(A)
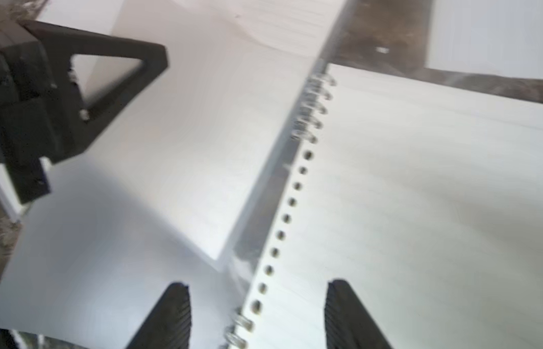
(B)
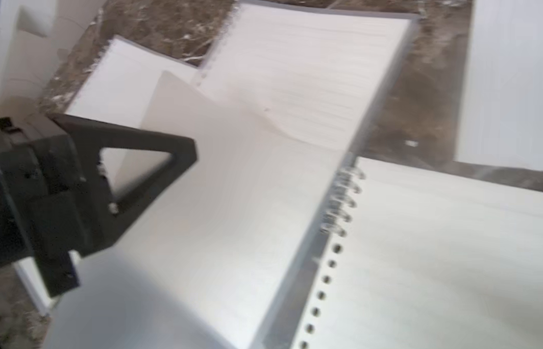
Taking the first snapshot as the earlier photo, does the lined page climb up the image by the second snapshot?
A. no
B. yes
A
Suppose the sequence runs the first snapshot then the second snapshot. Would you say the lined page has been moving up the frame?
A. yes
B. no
B
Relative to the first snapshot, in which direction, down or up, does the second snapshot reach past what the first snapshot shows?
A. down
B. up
B
